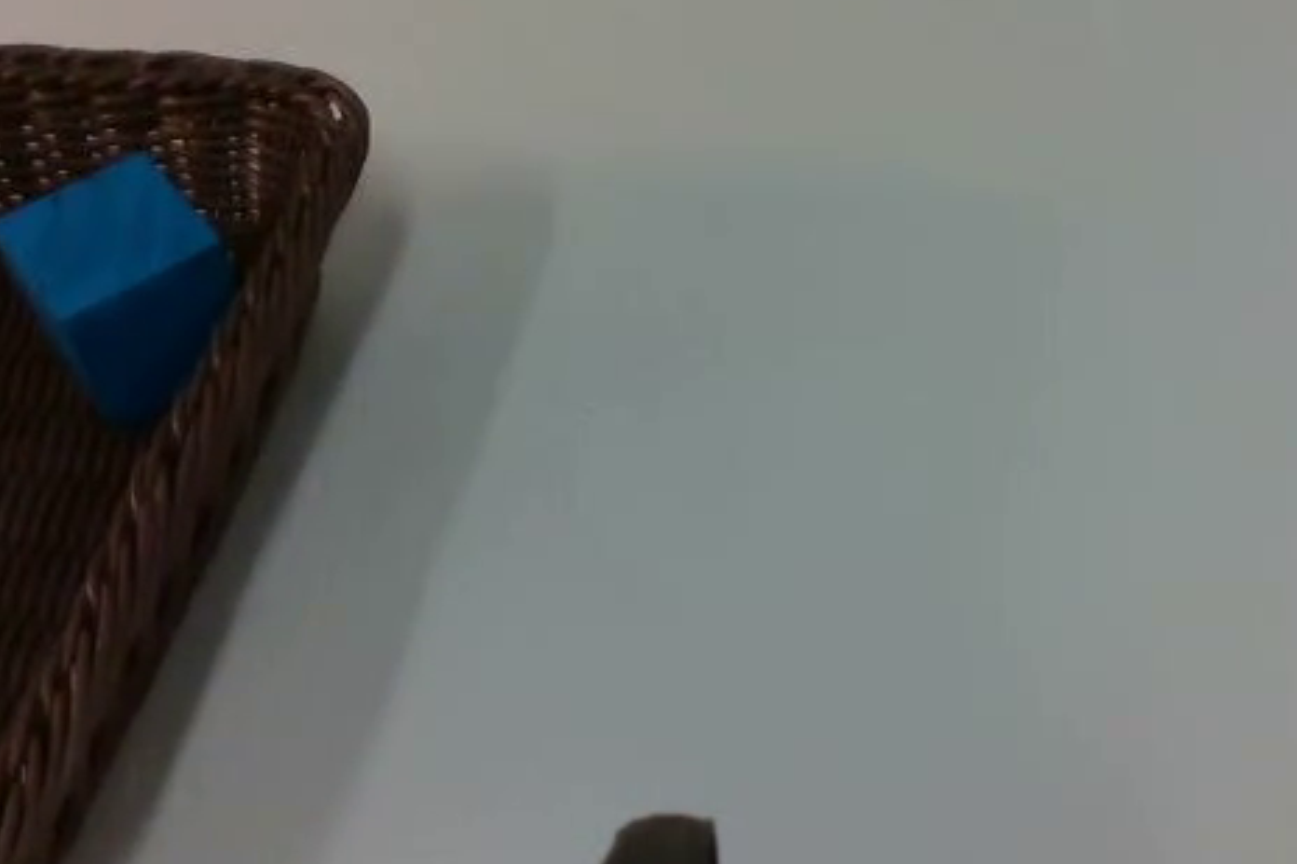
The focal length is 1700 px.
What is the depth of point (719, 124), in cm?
61.4
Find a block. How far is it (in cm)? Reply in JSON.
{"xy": [113, 283], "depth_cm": 48.0}
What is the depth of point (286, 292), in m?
0.485
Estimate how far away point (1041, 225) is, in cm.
56.9
